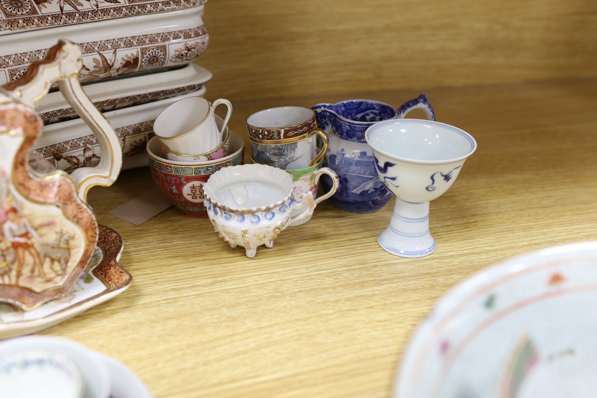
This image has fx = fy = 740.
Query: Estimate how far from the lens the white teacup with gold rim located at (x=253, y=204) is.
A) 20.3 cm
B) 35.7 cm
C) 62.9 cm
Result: C
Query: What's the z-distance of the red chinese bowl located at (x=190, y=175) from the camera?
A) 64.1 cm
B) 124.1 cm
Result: A
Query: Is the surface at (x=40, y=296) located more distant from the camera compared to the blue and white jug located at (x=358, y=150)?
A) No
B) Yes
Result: A
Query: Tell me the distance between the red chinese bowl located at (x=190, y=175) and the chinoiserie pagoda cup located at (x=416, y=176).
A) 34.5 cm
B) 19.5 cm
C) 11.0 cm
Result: B
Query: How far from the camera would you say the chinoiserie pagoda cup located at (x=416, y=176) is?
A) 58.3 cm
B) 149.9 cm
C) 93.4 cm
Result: A
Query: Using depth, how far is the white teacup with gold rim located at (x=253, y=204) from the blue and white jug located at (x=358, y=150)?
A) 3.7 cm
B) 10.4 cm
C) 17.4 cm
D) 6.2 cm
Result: B
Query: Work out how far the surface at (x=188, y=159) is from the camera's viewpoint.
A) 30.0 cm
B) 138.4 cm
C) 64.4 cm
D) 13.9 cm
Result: C
